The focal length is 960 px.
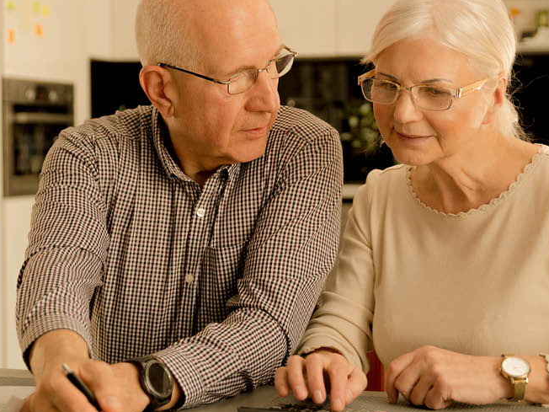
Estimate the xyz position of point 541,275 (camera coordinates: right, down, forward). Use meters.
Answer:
(0.42, 0.11, 1.50)

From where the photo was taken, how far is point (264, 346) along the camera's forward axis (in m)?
1.37

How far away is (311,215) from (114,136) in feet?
1.23

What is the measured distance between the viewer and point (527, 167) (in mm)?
1552

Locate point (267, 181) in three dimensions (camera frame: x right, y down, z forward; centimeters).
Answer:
(-1, -4, 158)

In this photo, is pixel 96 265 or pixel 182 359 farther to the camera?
pixel 96 265

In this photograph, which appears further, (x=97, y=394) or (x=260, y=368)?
(x=260, y=368)

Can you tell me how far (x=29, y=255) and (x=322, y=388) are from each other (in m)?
0.52

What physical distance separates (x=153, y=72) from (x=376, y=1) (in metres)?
2.94

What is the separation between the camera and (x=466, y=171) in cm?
157

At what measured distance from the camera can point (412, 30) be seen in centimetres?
143

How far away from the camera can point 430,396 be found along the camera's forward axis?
48.0 inches

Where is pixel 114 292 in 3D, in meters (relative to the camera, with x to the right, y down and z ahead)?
(-0.26, 0.14, 1.59)

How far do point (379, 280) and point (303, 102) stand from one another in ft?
10.4

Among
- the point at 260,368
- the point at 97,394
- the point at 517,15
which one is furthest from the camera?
the point at 517,15

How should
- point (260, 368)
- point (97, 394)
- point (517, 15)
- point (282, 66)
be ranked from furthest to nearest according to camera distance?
point (517, 15), point (282, 66), point (260, 368), point (97, 394)

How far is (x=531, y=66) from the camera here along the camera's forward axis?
4413mm

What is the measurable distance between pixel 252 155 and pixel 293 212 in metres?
0.12

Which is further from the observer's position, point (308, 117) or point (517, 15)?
point (517, 15)

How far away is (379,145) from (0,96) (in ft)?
7.96

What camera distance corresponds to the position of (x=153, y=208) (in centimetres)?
159

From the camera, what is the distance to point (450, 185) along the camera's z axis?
1.61 meters

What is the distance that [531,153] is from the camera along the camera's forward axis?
1584mm
